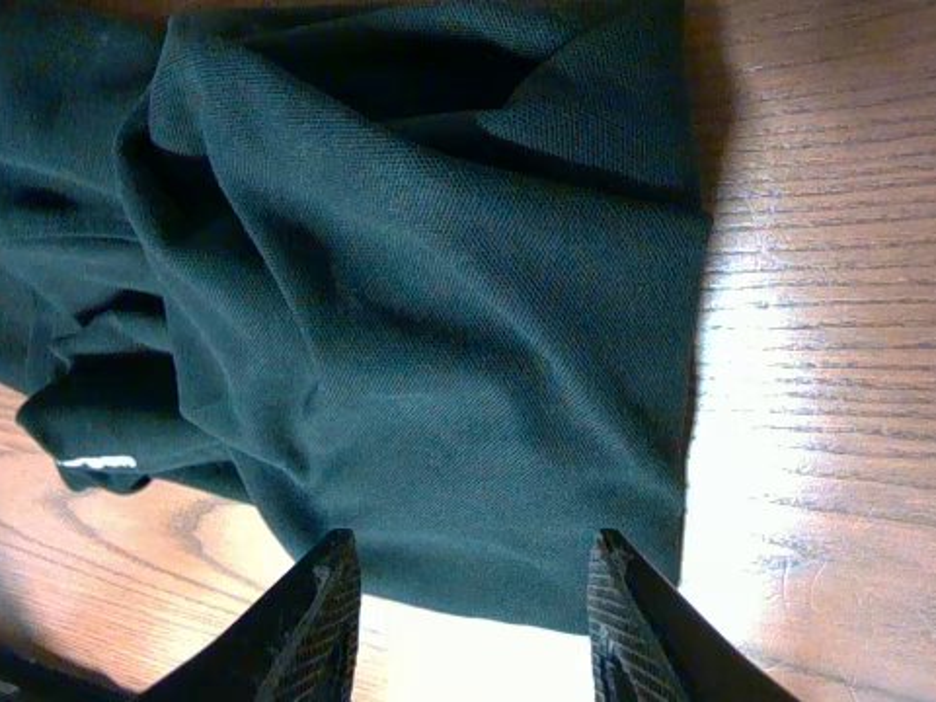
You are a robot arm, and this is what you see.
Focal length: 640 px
- How distant is the dark fabric at x=311, y=231 from the gripper fingertips? Round it. Use a full sentence.
- The straight-line distance between the gripper tips and the dark fabric at x=311, y=231 is 10 centimeters.
